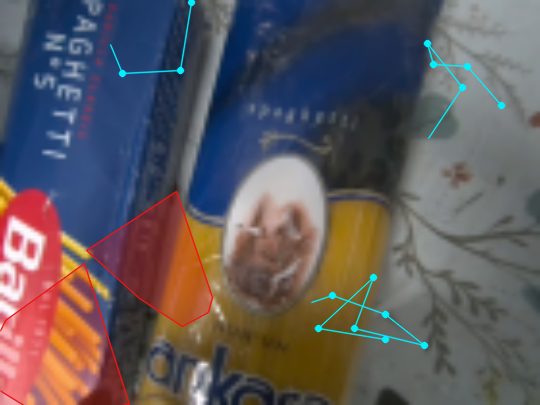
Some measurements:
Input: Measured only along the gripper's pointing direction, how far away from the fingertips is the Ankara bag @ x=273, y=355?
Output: approximately 1.3 cm
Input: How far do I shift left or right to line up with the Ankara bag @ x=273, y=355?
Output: right 1.2 cm
